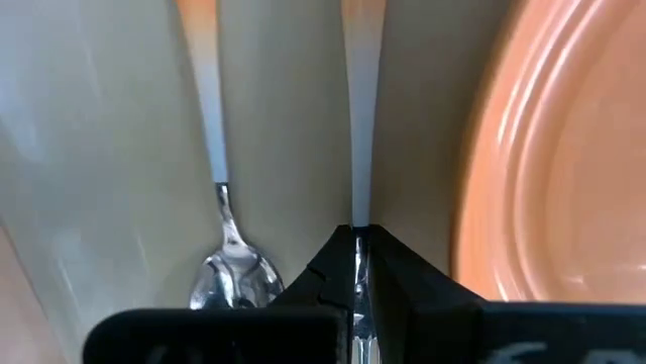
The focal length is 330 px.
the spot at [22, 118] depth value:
4 inches
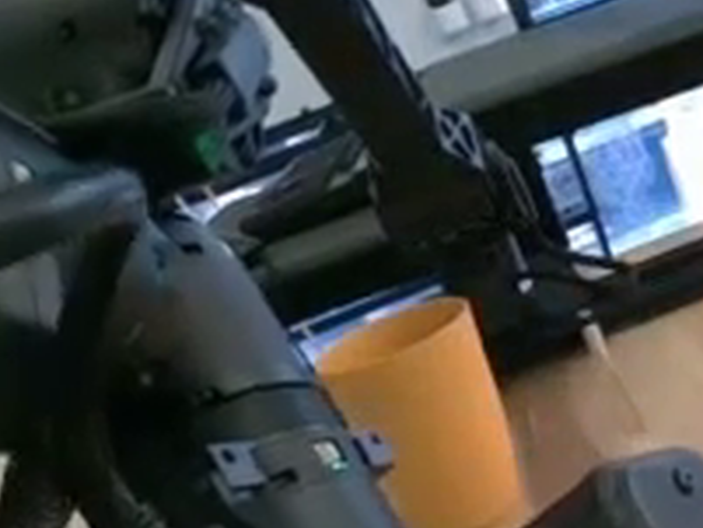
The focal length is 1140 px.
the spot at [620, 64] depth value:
40 inches
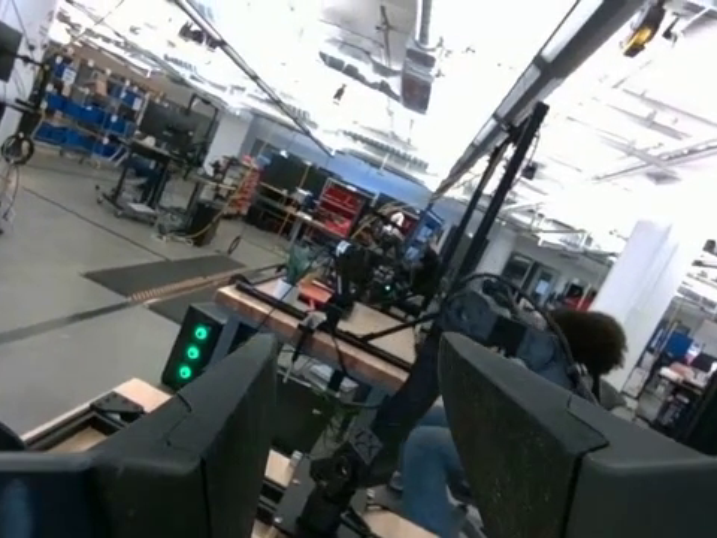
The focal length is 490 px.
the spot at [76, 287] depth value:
126 inches
